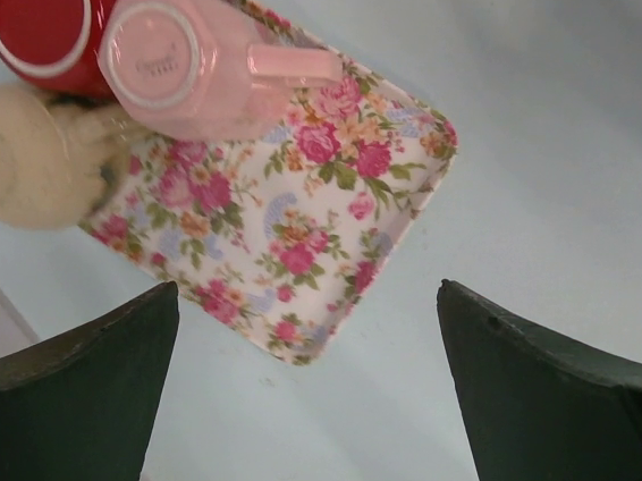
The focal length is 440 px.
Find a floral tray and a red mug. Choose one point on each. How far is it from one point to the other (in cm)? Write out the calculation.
Floral tray: pixel (272, 229), depth ≈ 33.3 cm
Red mug: pixel (45, 10), depth ≈ 23.7 cm
Offset in the image plane ≈ 16.3 cm
Depth offset = 33.3 - 23.7 = 9.6 cm
Total distance = √(offset in the image plane² + depth offset²) = √(16.3² + 9.6²) = 18.9 cm
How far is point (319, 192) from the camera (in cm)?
31.9
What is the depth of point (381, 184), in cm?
30.9
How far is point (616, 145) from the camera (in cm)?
27.4
